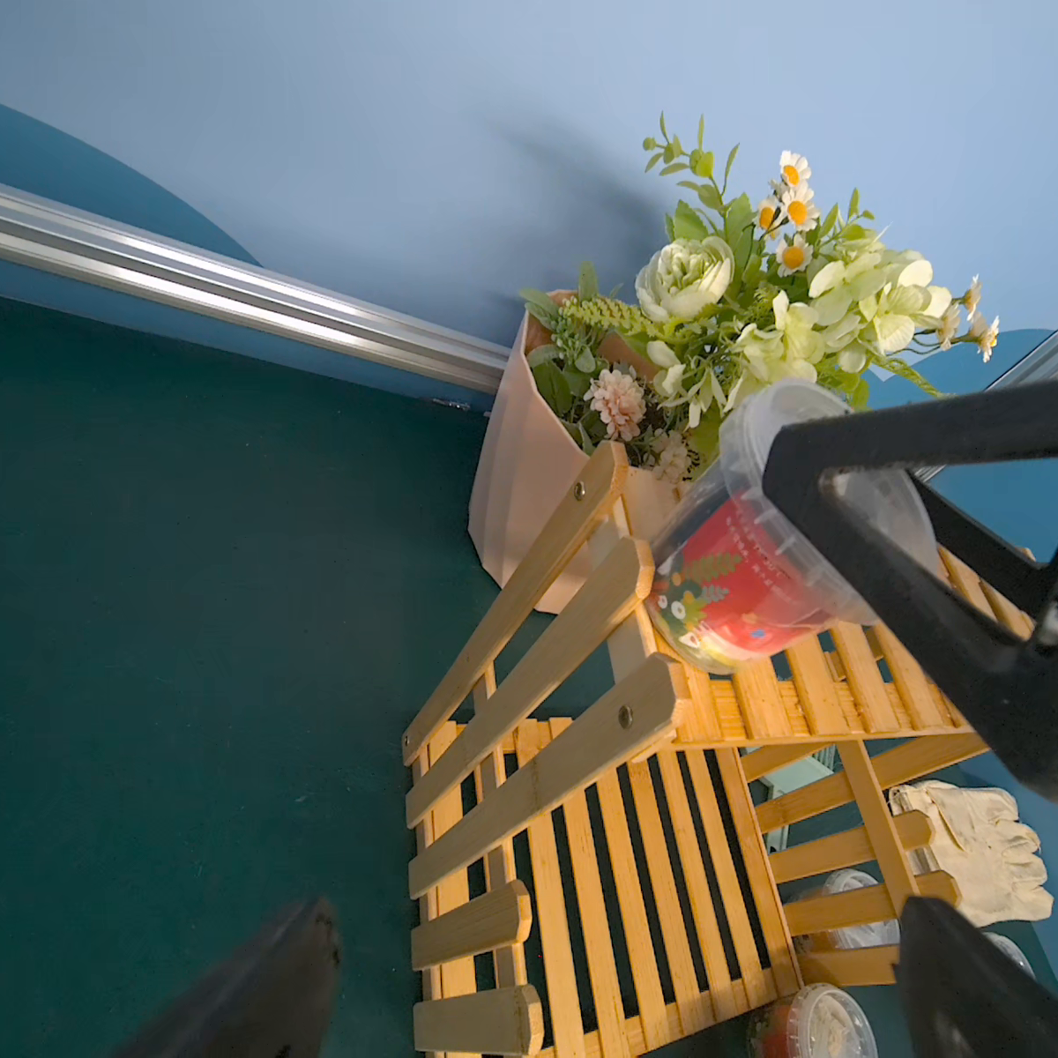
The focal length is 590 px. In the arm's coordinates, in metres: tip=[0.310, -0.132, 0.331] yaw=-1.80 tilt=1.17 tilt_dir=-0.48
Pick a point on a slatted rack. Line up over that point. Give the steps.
Slatted rack: pixel (607, 826)
Going straight down, the gripper lands at: (321, 1002)
Gap right in the image ≈ 0.164 m
Gap up in the image ≈ 0.101 m
Image right, in the arm's axes = (cos(yaw), sin(yaw)) = (cos(-1.80), sin(-1.80)) = (-0.227, -0.974)
Image up, in the arm's axes = (-sin(yaw), cos(yaw)) = (0.974, -0.227)
Move = gap right × image right + gap up × image up = 0.164 × (-0.227, -0.974) + 0.101 × (0.974, -0.227) = (0.061, -0.183) m
Goal = tip + move = (0.310, -0.132) + (0.061, -0.183) = (0.371, -0.315) m
Length of the move = √(0.061² + (-0.183)²) = 0.193 m
Lined up before the move (within 0.02 m)? 0.193 ≥ 0.02, so no
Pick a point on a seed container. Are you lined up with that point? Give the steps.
Seed container: pixel (741, 588)
Going straight down, the gripper lands at: (321, 1002)
Gap right in the image ≈ 0.042 m
Gap up in the image ≈ 0.076 m
Image right, in the arm's axes = (cos(yaw), sin(yaw)) = (cos(-1.80), sin(-1.80)) = (-0.227, -0.974)
Image up, in the arm's axes = (-sin(yaw), cos(yaw)) = (0.974, -0.227)
Move = gap right × image right + gap up × image up = 0.042 × (-0.227, -0.974) + 0.076 × (0.974, -0.227) = (0.064, -0.058) m
Goal = tip + move = (0.310, -0.132) + (0.064, -0.058) = (0.374, -0.190) m
Length of the move = √(0.064² + (-0.058)²) = 0.086 m
Lined up (within 0.02 m)? 0.086 ≥ 0.02, so no
